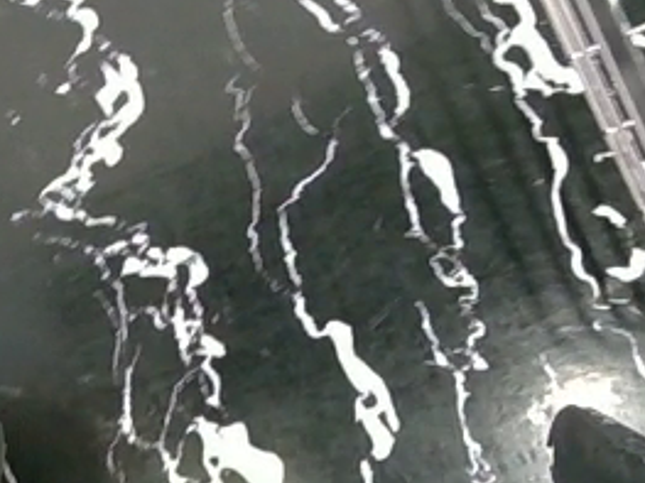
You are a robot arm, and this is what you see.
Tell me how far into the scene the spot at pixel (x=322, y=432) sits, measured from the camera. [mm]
About 346 millimetres from the camera.
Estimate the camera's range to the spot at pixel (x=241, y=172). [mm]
Maybe 363 millimetres.
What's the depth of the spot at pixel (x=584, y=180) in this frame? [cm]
It's 36.1 centimetres away.
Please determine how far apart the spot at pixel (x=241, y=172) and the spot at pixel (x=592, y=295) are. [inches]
I'd say 5.4 inches.
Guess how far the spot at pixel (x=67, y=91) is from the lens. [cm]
37.0 centimetres or so.
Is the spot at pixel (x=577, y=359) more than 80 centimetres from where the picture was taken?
no
